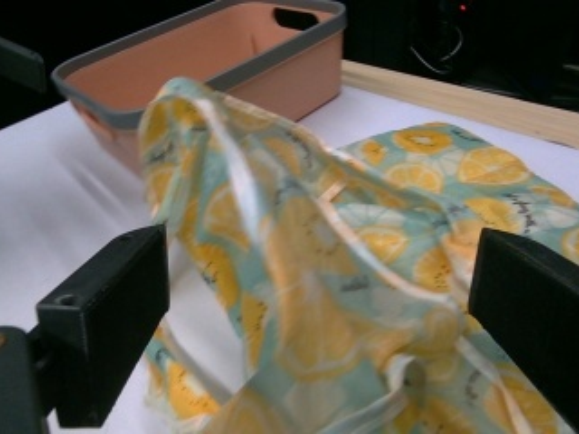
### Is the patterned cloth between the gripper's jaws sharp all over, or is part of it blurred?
Part of it is blurred, especially the raised section in the middle.

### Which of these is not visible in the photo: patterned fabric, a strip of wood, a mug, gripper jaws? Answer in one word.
Mug

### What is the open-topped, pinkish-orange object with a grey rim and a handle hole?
A plastic bin

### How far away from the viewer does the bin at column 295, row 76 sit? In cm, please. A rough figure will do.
About 38 cm.

